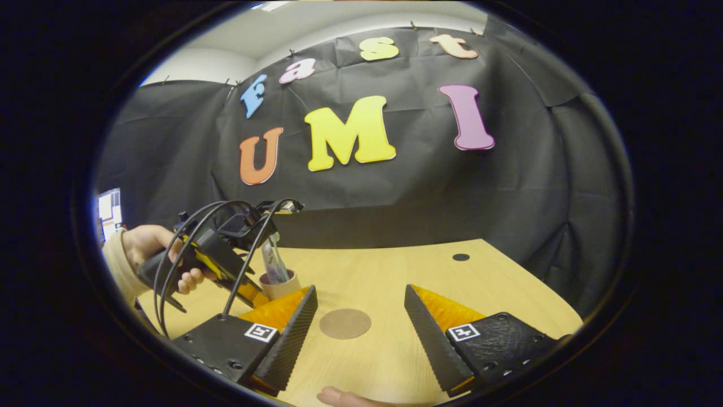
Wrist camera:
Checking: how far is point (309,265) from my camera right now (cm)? I'd say 55.5 cm.
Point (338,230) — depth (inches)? Looks like 27.0 in.
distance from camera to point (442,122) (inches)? Maybe 20.4 in.
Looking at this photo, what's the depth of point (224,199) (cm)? 82.9 cm from the camera.
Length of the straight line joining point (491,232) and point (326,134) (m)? Looks like 0.769 m.
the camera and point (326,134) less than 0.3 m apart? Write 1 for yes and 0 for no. 0
